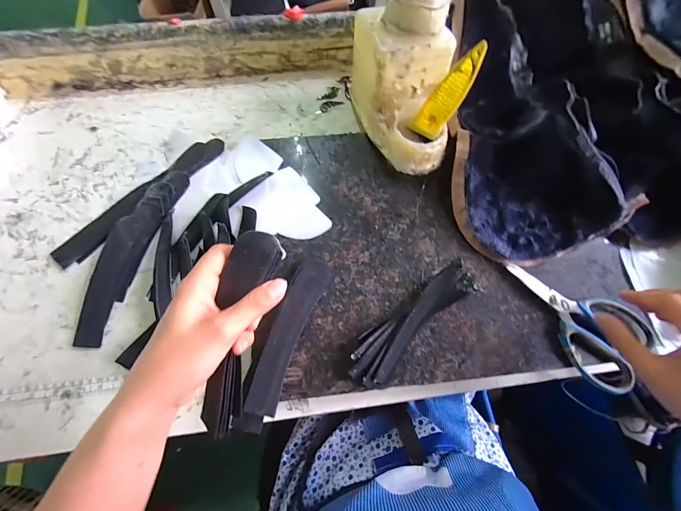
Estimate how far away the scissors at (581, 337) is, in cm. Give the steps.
Edge pixels: (509, 264), (653, 350)
Physical size across the line of sight ≈ 20.2 cm
Apparent size = √((653 − 509)² + (350 − 264)²) = 168 px
Focal length ≈ 290 px
Distance from the camera = focal length × physical size / apparent size = 290 × 20.2 / 168 = 34.9 cm
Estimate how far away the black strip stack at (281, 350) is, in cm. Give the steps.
Edge pixels: (314, 258), (241, 430)
Physical size across the line of sight ≈ 21.2 cm
Apparent size = √((314 − 241)² + (430 − 258)²) = 187 px
Distance from the camera = focal length × physical size / apparent size = 290 × 21.2 / 187 = 32.9 cm
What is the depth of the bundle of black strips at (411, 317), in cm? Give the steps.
Edge pixels: (463, 265), (352, 380)
Physical size across the line of sight ≈ 19.0 cm
Apparent size = √((463 − 352)² + (380 − 265)²) = 160 px
Distance from the camera = focal length × physical size / apparent size = 290 × 19.0 / 160 = 34.4 cm
